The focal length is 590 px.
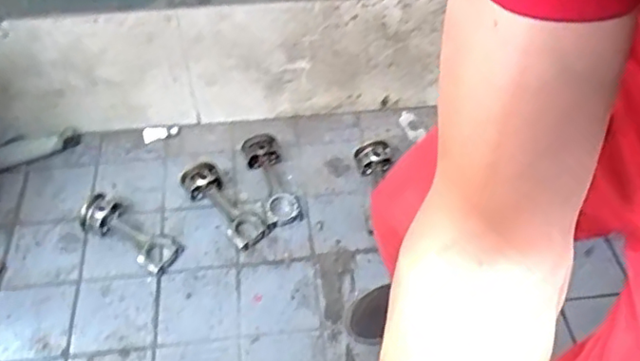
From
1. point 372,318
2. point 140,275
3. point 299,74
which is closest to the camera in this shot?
point 372,318

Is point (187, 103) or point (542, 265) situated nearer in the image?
point (542, 265)

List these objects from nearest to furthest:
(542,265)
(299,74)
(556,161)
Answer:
(556,161), (542,265), (299,74)

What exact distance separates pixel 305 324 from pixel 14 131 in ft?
2.60

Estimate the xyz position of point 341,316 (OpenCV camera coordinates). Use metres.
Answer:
(0.041, 0.259, 1.118)

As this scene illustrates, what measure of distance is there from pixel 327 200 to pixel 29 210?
0.65 meters

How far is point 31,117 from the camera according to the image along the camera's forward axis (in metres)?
1.33

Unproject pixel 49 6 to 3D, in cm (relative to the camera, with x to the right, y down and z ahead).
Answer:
(-51.9, -33.4, 113.1)

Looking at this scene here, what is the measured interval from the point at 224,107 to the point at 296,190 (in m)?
0.27

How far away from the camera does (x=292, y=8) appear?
3.922ft

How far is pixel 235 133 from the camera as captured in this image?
1405 millimetres

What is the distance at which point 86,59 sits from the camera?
126.2 cm

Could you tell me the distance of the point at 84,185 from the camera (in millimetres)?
1326

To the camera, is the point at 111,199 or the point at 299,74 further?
the point at 299,74

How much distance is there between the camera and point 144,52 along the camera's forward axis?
127.1 centimetres

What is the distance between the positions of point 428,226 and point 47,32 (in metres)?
1.09

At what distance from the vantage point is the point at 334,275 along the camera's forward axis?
117.3cm

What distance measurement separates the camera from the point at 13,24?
1.15 m

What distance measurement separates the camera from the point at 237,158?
135.5cm

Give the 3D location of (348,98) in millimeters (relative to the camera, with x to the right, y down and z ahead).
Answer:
(68, -199, 1426)

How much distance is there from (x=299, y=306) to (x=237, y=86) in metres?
0.52

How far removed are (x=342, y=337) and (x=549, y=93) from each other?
2.954ft

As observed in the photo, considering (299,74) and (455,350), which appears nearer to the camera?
(455,350)
